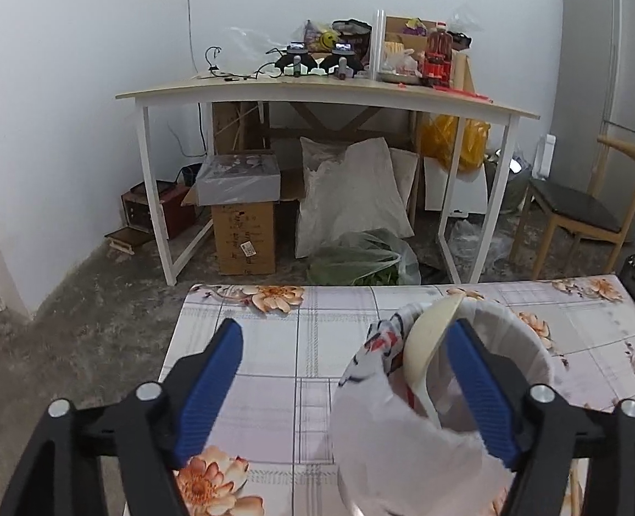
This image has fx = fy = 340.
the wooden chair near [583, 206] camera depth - 97.3 cm
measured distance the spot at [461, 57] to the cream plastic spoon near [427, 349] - 125.6 cm
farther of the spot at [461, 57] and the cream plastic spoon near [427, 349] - the spot at [461, 57]
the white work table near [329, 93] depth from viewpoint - 77.6 cm
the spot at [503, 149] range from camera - 80.3 cm
